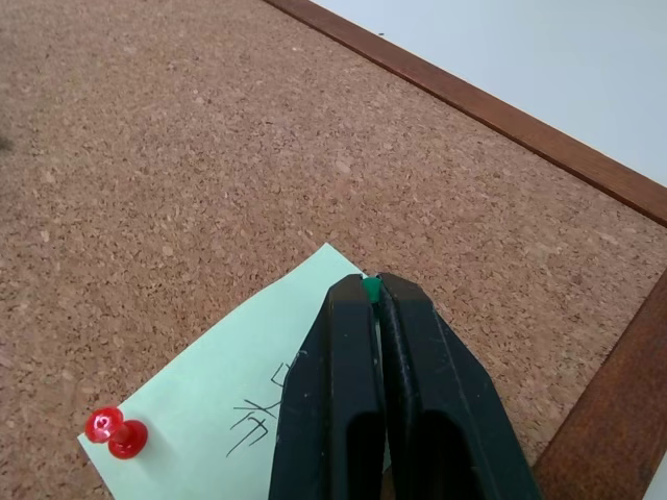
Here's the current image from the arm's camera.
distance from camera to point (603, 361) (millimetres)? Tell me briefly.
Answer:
The camera sees point (603, 361) at a depth of 106 mm.
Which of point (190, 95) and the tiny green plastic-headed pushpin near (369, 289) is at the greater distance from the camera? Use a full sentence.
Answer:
Checking point (190, 95) against the tiny green plastic-headed pushpin near (369, 289), the farther from the camera turns out to be point (190, 95).
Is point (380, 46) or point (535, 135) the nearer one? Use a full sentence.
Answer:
The nearer to the camera, of point (380, 46) and point (535, 135), is point (535, 135).
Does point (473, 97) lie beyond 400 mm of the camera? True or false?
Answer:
False.
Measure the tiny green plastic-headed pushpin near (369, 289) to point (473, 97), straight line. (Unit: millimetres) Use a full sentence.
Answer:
The estimated distance from point (473, 97) to the tiny green plastic-headed pushpin near (369, 289) is 123 mm.
